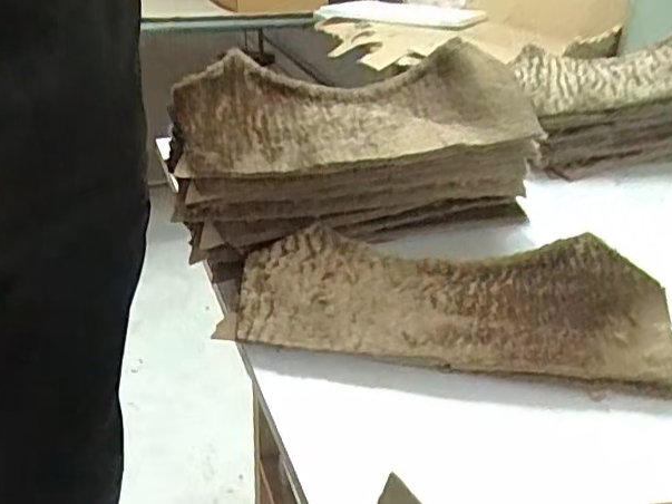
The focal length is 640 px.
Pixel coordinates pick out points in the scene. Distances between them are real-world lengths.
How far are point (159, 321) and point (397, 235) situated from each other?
4.304 feet

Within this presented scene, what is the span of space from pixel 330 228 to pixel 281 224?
0.046 meters

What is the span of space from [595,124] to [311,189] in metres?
0.434

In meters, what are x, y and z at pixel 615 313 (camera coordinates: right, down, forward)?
(0.220, 0.049, 0.507)

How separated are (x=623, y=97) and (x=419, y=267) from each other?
0.442 meters

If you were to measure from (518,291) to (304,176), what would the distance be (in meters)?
0.208

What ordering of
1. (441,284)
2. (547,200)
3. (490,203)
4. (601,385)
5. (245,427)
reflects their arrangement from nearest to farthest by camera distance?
(601,385)
(441,284)
(490,203)
(547,200)
(245,427)

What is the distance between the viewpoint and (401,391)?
0.495 metres

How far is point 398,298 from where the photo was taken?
20.86 inches

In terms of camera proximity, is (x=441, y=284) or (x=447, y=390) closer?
(x=447, y=390)

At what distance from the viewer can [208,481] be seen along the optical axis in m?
1.243

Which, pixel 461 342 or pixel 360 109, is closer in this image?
pixel 461 342

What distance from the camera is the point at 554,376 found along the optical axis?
1.569 ft

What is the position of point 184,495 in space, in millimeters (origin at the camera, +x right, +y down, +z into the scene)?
(-283, 455, 1206)

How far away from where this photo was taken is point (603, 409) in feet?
1.573

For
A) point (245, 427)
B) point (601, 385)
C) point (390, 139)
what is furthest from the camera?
point (245, 427)

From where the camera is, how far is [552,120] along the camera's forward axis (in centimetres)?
79.6

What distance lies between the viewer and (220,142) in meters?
0.564

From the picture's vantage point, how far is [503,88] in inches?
25.53

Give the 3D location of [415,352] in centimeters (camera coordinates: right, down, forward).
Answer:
(6.0, 7.6, 48.7)

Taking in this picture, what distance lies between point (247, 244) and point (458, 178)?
21.0 cm

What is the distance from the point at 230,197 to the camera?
55.4 cm
